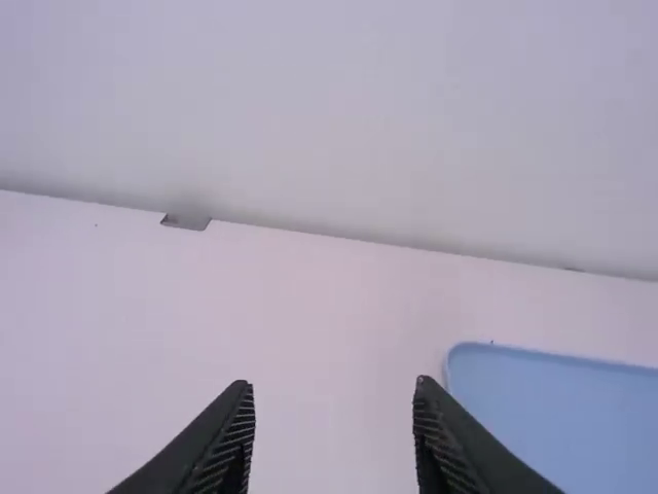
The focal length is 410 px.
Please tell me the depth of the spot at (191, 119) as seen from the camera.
52.8 cm

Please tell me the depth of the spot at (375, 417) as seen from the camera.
36.7 cm

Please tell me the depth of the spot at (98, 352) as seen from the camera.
38.8 cm

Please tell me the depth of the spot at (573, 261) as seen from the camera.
59.9 cm

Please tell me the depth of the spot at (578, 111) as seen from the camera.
47.4 cm

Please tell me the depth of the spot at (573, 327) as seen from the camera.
48.8 cm

